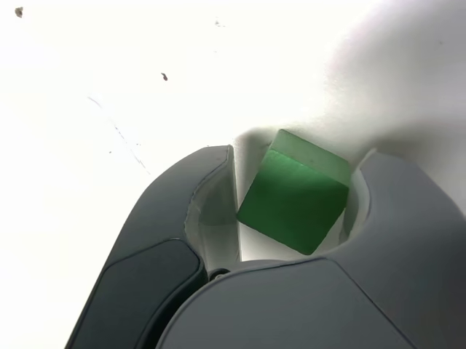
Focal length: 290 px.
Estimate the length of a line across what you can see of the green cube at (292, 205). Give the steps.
Actual span ~ 5.0 cm
Edges: (275, 240), (321, 148)
Span in the image = sqrt((321 - 275)**2 + (240 - 148)**2) = 103 px
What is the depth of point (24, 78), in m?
0.187
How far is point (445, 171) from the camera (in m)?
0.137
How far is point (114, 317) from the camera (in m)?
0.060
